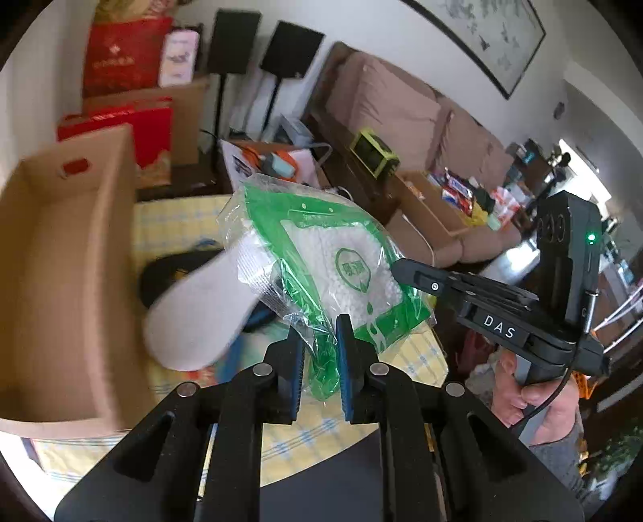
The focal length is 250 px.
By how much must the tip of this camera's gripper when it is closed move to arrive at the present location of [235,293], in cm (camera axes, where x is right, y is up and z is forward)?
(-9.6, -0.5, 14.1)

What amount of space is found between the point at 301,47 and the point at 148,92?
555mm

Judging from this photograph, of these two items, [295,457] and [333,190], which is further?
[333,190]

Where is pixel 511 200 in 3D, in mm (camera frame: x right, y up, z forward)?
(1228, 369, 1197)

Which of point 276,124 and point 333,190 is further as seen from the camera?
point 276,124

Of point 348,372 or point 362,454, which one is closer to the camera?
point 348,372

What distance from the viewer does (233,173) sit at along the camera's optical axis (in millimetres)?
637

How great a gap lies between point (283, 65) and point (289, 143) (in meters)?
0.356

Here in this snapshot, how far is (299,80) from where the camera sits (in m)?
0.930

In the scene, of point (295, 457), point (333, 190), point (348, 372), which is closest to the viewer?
point (348, 372)

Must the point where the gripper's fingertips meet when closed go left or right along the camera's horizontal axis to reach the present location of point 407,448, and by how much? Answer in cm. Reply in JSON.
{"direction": "right", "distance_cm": 2.1}

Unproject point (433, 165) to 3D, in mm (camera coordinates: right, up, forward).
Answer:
(680, 554, 1286)

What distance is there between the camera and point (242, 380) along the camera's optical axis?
6.8cm

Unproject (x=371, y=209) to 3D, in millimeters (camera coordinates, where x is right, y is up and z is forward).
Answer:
(148, 138, 679)

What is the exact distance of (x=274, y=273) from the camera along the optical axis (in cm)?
12.0

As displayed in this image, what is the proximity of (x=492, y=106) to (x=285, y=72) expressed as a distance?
185.6 centimetres

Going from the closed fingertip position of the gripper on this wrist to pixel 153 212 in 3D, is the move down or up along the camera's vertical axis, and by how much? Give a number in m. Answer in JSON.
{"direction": "up", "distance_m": 0.105}

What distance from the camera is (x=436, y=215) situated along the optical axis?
99.5 cm

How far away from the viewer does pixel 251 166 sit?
0.743 metres

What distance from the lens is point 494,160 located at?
150.9 cm

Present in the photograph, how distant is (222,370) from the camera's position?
0.752 ft

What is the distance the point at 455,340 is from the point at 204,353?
138.0 centimetres

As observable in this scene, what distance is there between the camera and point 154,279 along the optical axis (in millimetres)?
249

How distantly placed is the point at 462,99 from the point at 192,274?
77.05 inches

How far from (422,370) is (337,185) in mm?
644

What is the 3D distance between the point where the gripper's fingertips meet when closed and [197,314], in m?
0.173

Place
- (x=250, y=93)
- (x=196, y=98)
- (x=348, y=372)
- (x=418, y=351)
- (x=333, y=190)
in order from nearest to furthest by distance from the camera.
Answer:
(x=348, y=372) < (x=418, y=351) < (x=196, y=98) < (x=333, y=190) < (x=250, y=93)
